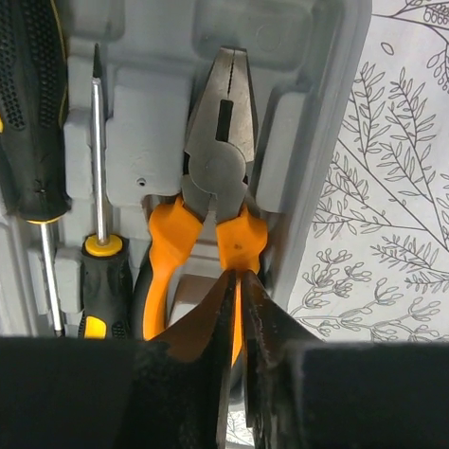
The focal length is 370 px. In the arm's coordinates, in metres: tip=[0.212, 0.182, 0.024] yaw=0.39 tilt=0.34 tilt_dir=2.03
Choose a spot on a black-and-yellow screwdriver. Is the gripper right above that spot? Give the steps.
Black-and-yellow screwdriver: at (15, 40)
Spot straight below the gripper: (237, 277)
Gap right in the picture ≈ -0.063 m
Gap up in the picture ≈ 0.086 m
Picture right, in the arm's axes = (cos(yaw), sin(yaw)) = (cos(0.39), sin(0.39)) = (0.925, 0.380)
Picture up, in the arm's axes = (-sin(yaw), cos(yaw)) = (-0.380, 0.925)
Move = gap right × picture right + gap up × picture up = -0.063 × (0.925, 0.380) + 0.086 × (-0.380, 0.925) = (-0.091, 0.056) m
New position = tip + move = (0.212, 0.182) + (-0.091, 0.056) = (0.121, 0.238) m
Length of the move = √((-0.091)² + 0.056²) = 0.107 m
Lined up (within 0.02 m)? 0.107 ≥ 0.02, so no
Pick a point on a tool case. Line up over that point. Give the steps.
Tool case: at (161, 44)
Spot straight below the gripper: (237, 277)
Gap right in the picture ≈ -0.026 m
Gap up in the picture ≈ 0.083 m
Picture right, in the arm's axes = (cos(yaw), sin(yaw)) = (cos(0.39), sin(0.39)) = (0.925, 0.380)
Picture up, in the arm's axes = (-sin(yaw), cos(yaw)) = (-0.380, 0.925)
Move = gap right × picture right + gap up × picture up = -0.026 × (0.925, 0.380) + 0.083 × (-0.380, 0.925) = (-0.056, 0.067) m
New position = tip + move = (0.212, 0.182) + (-0.056, 0.067) = (0.156, 0.249) m
Length of the move = √((-0.056)² + 0.067²) = 0.087 m
Lined up already (within 0.02 m)? 0.087 ≥ 0.02, so no
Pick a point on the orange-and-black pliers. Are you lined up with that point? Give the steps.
Orange-and-black pliers: at (222, 127)
Spot straight below the gripper: (237, 277)
Gap right in the picture ≈ -0.005 m
Gap up in the picture ≈ 0.059 m
Picture right, in the arm's axes = (cos(yaw), sin(yaw)) = (cos(0.39), sin(0.39)) = (0.925, 0.380)
Picture up, in the arm's axes = (-sin(yaw), cos(yaw)) = (-0.380, 0.925)
Move = gap right × picture right + gap up × picture up = -0.005 × (0.925, 0.380) + 0.059 × (-0.380, 0.925) = (-0.027, 0.053) m
New position = tip + move = (0.212, 0.182) + (-0.027, 0.053) = (0.185, 0.235) m
Length of the move = √((-0.027)² + 0.053²) = 0.059 m
Lined up (within 0.02 m)? 0.059 ≥ 0.02, so no
